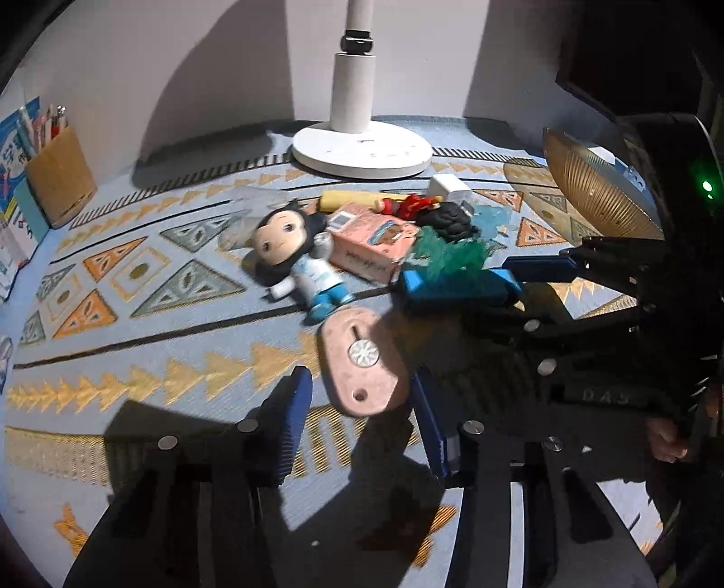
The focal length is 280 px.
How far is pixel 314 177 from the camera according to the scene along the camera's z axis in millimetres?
244

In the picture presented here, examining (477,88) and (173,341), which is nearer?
(173,341)

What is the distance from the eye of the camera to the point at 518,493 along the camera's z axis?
96mm

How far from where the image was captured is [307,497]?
9.6 centimetres

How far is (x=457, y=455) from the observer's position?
6.5cm

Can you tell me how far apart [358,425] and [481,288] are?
0.348 feet

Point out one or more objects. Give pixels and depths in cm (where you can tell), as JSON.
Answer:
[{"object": "pink box", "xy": [373, 242], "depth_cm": 16.1}, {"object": "pencil holder", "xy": [61, 177]}, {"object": "gold ribbed bowl", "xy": [597, 190]}, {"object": "blue block", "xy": [457, 285], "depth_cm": 15.6}, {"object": "white cube", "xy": [448, 188], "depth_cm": 20.1}, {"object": "pink oval tag", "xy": [362, 362], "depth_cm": 12.7}]

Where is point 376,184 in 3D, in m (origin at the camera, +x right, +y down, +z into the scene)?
(0.016, -0.109, 0.242)

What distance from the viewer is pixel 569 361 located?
3.26 inches

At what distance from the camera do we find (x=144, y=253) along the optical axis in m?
0.17

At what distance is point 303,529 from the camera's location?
0.09 metres

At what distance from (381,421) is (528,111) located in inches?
22.46

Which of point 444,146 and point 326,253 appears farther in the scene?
point 444,146

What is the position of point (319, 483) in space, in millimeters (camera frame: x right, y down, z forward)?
(-17, 78, 100)

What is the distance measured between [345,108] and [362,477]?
0.33 metres

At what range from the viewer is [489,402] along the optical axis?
5.00 inches

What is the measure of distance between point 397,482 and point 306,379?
62 mm

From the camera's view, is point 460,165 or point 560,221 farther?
point 460,165
